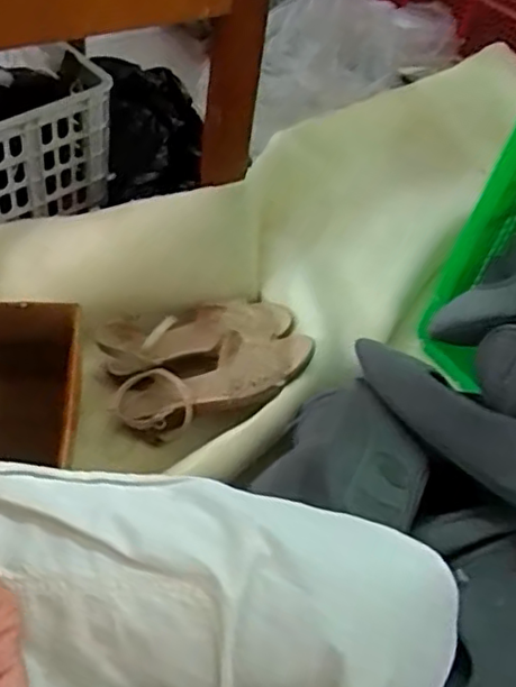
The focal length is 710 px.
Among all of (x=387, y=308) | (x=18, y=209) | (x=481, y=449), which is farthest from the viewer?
(x=387, y=308)

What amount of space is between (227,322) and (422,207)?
0.427m

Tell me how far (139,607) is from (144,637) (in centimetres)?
1.2

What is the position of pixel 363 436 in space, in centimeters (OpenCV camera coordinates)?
(9.7, 8.5, 69.1)

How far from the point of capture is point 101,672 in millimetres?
338

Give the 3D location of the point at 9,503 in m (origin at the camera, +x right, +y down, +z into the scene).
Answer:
(-0.127, 0.081, 0.362)

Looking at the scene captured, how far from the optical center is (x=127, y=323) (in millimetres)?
927

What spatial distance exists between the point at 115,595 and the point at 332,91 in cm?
115.2

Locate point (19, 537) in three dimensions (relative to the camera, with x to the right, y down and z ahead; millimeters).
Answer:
(-119, 96, 356)

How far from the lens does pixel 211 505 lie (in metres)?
0.390

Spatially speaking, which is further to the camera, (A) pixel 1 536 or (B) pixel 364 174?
(B) pixel 364 174

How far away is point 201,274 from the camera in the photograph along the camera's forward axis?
90.5 cm

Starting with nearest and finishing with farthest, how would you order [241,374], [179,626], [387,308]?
[179,626] < [241,374] < [387,308]

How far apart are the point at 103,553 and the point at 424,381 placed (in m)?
0.444

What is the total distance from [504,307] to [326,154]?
482mm

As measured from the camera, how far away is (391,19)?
4.463ft

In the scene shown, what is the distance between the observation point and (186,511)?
38.4 centimetres

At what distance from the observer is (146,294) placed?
91.8 cm

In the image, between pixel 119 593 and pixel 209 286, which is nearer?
pixel 119 593

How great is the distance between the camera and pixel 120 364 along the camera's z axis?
88.8 cm

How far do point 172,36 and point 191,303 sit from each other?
2.623 ft

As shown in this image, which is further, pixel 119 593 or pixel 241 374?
pixel 241 374

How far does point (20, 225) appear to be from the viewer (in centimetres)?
88.3
